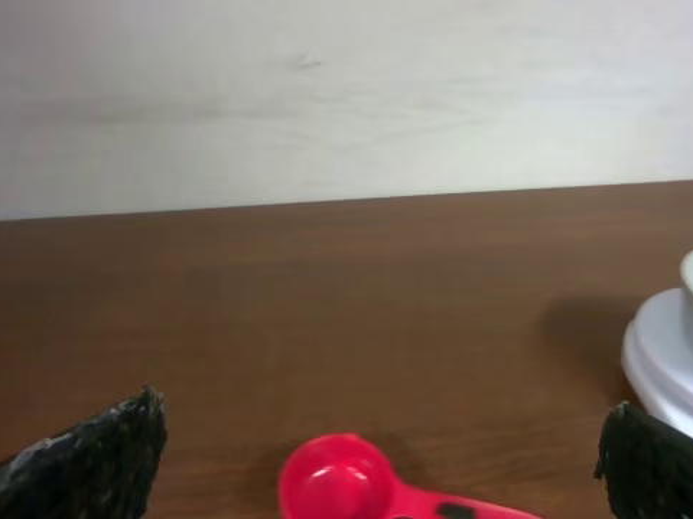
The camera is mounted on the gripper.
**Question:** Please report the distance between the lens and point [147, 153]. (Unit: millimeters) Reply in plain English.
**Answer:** I'd say 604 mm.

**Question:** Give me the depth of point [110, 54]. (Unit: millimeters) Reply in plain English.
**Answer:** About 550 mm from the camera.

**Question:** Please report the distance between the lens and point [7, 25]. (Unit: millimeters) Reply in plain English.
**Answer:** I'd say 540 mm.

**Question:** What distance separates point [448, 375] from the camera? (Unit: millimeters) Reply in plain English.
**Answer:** Estimated at 335 mm.

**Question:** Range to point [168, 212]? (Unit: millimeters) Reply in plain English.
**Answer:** Estimated at 629 mm.

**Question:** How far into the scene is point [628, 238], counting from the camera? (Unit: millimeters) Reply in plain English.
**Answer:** Looks like 484 mm.

